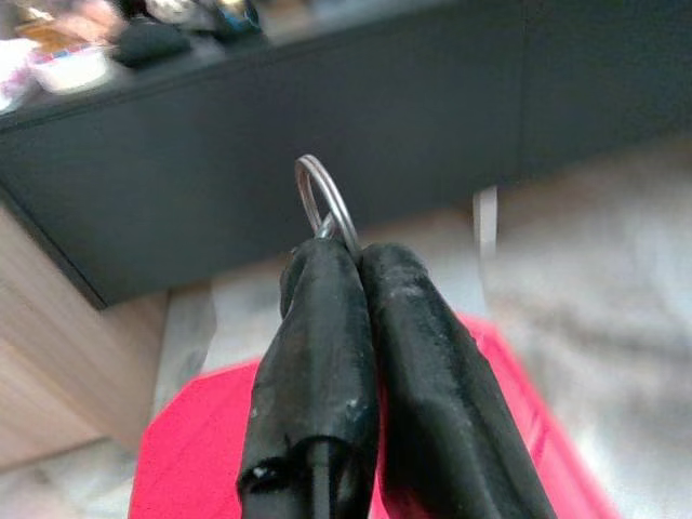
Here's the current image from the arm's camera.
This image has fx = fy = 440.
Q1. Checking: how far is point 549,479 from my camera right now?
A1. Depth: 8.7 inches.

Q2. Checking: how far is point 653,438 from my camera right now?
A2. Depth: 24.7 inches.

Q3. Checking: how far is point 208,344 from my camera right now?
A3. Depth: 36.5 inches.

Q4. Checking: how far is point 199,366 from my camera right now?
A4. Depth: 35.1 inches.

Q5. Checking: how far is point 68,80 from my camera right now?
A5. Depth: 22.2 inches.

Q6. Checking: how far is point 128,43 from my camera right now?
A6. Depth: 22.7 inches.

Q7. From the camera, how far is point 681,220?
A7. Around 35.9 inches.

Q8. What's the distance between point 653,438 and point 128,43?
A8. Approximately 36.0 inches.

